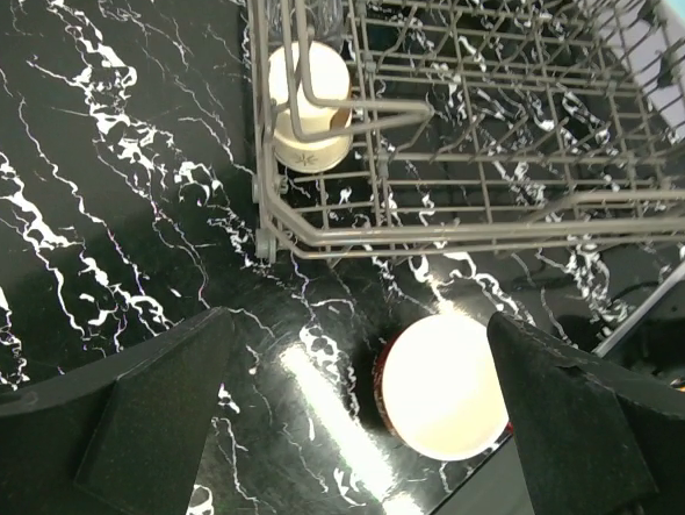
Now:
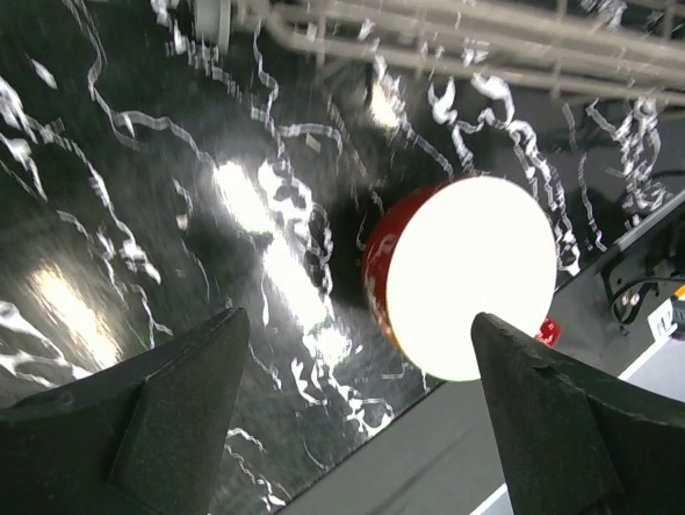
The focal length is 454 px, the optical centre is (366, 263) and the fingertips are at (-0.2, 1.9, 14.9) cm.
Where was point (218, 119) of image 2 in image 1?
[272, 303]
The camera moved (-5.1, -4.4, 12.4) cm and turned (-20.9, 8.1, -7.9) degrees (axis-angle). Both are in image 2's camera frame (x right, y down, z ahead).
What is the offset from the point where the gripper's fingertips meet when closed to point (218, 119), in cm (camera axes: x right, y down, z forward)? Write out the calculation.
Same point in image 1: (272, 303)
Lens distortion: small, but there's too little parallax to triangulate reliably
Depth: about 25.7 cm
Right of the camera = (x - centre x) * depth / focal length = (218 - 366) * 25.7 / 454 = -8.4 cm
Down from the camera = (y - centre y) * depth / focal length = (119 - 263) * 25.7 / 454 = -8.2 cm
From the fingertips = (right, down, depth) - fingertips = (-8.4, -8.2, 25.7) - (-0.2, 1.9, 14.9) = (-8.2, -10.1, 10.8) cm
Is that point where the fingertips would close? no
